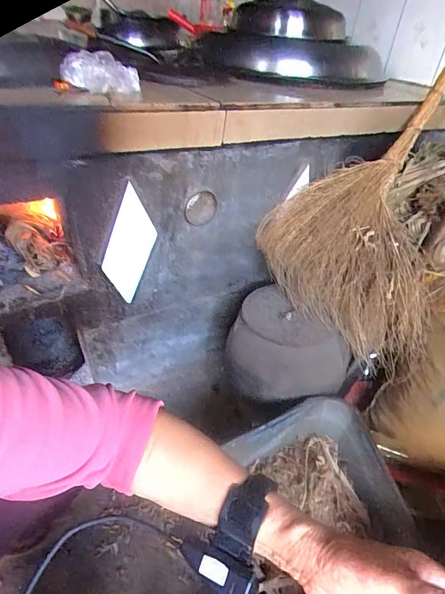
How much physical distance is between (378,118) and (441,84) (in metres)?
0.166

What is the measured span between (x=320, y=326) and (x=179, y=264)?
1.253ft

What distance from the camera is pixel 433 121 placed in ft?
3.372

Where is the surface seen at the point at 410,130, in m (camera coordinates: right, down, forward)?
(0.472, -0.416, 0.947)

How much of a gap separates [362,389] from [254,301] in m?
0.487

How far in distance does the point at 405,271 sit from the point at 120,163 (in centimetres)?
71.2

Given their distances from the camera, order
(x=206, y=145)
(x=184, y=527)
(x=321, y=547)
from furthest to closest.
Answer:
(x=184, y=527)
(x=206, y=145)
(x=321, y=547)

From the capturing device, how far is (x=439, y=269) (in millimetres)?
931

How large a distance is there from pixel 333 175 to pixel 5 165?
72.7cm

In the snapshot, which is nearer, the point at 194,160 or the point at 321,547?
the point at 321,547

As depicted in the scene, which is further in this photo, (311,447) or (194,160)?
(311,447)

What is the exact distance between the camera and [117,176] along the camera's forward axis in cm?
72.2

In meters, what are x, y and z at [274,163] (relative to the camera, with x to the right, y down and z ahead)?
(0.127, -0.326, 0.916)

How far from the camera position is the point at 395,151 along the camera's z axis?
37.20 inches

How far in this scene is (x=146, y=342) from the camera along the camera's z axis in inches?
43.13

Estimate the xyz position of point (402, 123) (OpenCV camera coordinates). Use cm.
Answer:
(45.7, -43.8, 95.7)

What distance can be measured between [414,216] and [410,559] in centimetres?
89.1

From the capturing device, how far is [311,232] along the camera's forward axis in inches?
36.72

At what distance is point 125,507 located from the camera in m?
0.884

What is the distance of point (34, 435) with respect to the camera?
272mm

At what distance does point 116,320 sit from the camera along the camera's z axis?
0.963 metres

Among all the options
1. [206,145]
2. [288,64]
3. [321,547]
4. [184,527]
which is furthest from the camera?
[288,64]

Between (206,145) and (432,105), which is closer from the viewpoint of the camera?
(206,145)
